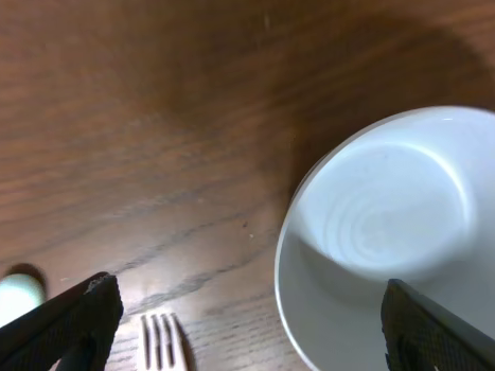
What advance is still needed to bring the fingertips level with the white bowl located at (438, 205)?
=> 3.2 inches in the pointing direction.
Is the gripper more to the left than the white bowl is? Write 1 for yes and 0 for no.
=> 1
